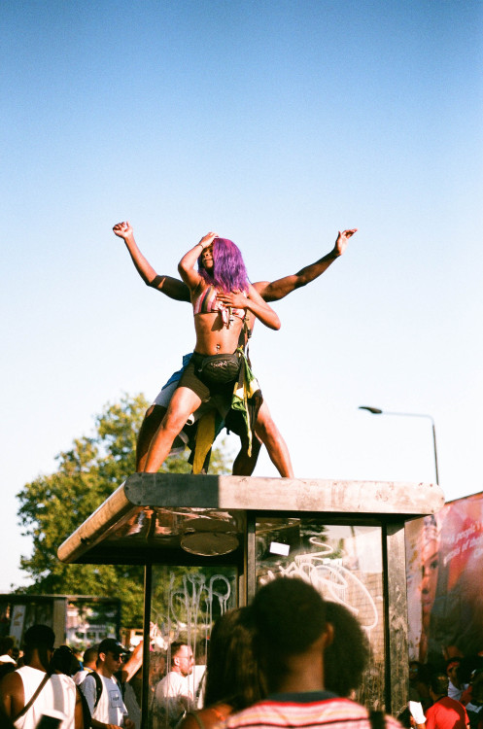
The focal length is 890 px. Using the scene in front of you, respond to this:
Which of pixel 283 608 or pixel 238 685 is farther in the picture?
pixel 238 685

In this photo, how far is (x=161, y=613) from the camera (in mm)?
7598

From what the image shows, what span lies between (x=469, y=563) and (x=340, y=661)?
510 inches

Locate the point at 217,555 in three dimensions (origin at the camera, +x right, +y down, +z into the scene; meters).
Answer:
(-0.20, 1.57, 7.34)

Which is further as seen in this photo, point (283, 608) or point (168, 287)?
point (168, 287)

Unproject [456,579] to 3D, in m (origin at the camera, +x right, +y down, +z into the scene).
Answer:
(3.65, 3.66, 15.20)

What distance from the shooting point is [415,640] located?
15758 mm

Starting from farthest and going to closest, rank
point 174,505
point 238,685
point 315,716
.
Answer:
point 174,505 → point 238,685 → point 315,716

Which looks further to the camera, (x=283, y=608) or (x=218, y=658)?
(x=218, y=658)

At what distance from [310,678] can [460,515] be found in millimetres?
13411

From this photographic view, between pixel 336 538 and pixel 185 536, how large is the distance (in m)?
1.66

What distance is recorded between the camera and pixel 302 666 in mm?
2496

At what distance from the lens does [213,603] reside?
288 inches

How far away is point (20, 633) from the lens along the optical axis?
20.2 m

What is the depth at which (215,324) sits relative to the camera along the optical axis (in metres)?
6.16

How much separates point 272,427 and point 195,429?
0.58 m

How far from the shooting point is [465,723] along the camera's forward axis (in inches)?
320

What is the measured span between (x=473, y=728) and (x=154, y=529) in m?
5.74

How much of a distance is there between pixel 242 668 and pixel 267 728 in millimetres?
715

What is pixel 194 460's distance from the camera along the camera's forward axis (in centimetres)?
649

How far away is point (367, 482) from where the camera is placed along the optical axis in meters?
5.11

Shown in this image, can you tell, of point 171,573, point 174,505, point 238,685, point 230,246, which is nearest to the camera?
point 238,685

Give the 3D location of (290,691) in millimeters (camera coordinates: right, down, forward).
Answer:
(134, 904, 2471)
